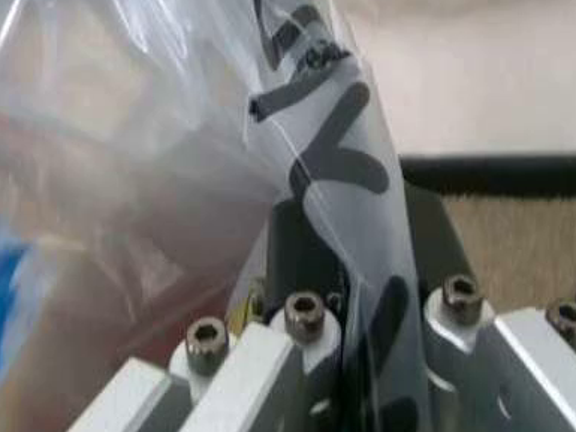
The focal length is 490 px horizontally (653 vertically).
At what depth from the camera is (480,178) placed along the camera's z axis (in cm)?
56.3

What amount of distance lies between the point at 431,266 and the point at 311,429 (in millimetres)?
35

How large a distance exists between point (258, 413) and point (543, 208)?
1.813 feet

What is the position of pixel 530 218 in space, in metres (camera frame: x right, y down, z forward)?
(0.270, 0.002, 0.542)

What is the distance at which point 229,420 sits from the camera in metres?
0.068

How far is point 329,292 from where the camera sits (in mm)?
101

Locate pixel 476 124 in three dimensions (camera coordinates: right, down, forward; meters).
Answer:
(0.203, -0.074, 0.520)

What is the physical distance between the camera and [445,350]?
91 mm

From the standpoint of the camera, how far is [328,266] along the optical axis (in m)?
0.104

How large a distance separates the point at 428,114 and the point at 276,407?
498 mm

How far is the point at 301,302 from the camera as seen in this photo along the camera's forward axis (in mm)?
93

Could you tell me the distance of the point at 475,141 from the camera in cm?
53.5

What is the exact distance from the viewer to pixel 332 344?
90 mm

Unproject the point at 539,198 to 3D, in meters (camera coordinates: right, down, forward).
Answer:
(0.282, -0.015, 0.544)

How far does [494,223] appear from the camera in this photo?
0.559 m
